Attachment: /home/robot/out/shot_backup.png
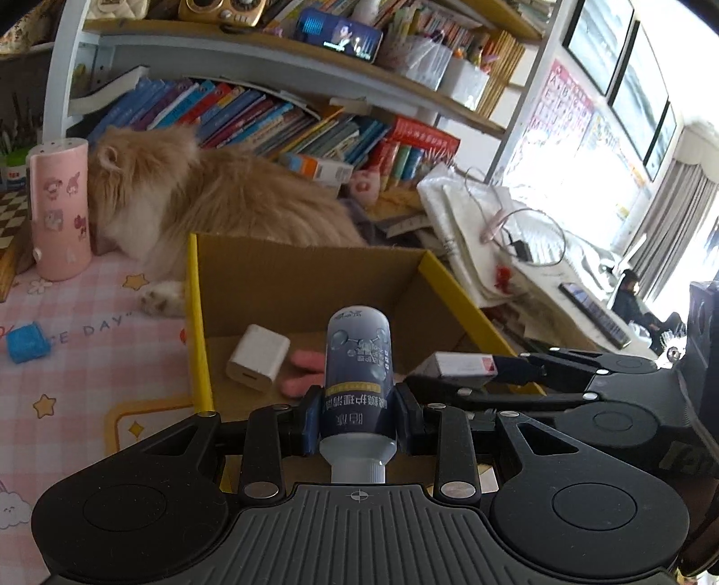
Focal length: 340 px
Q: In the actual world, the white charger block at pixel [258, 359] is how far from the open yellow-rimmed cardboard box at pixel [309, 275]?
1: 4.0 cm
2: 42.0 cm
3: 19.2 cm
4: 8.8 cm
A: 4: 8.8 cm
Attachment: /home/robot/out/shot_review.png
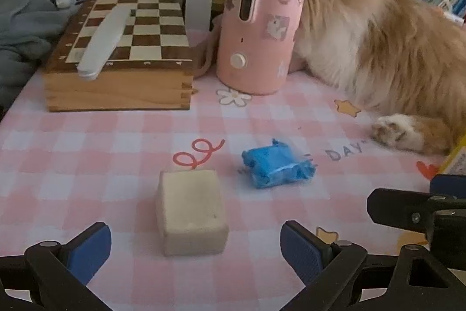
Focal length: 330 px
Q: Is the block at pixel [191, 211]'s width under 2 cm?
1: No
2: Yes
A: 1: No
